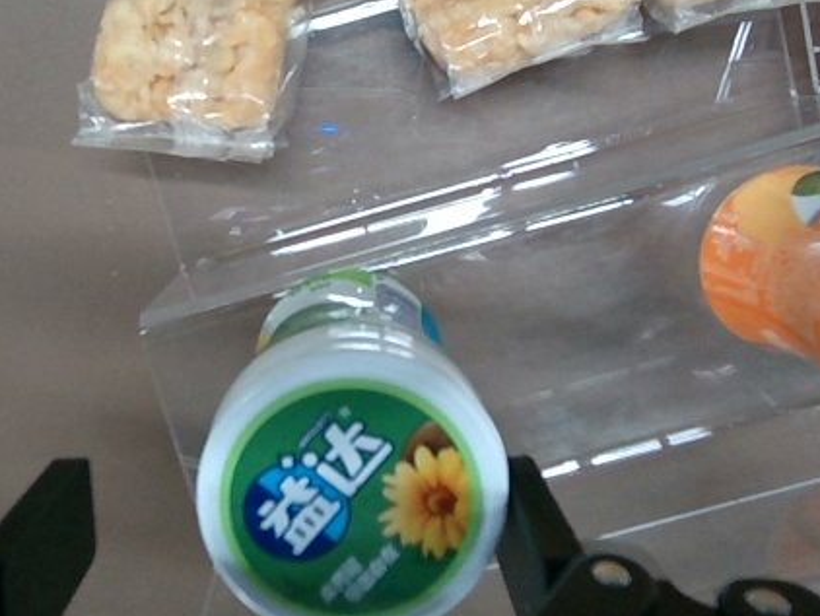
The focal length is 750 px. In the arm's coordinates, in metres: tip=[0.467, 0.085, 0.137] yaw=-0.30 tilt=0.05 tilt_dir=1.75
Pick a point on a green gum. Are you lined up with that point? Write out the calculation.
Green gum: at (352, 482)
Where the gripper would land: (299, 470)
Offset right in the picture ≈ 0.011 m
Offset up in the picture ≈ 0.009 m
Picture right, in the arm's axes = (cos(yaw), sin(yaw)) = (cos(-0.30), sin(-0.30)) = (0.955, -0.296)
Picture up, in the arm's axes = (-sin(yaw), cos(yaw)) = (0.296, 0.955)
Move = offset right × picture right + offset up × picture up = 0.011 × (0.955, -0.296) + 0.009 × (0.296, 0.955) = (0.013, 0.005) m
New position = tip + move = (0.467, 0.085) + (0.013, 0.005) = (0.480, 0.090) m
Distance to move = √(0.013² + 0.005²) = 0.014 m
Lined up (within 0.02 m)? 0.014 < 0.02, so yes
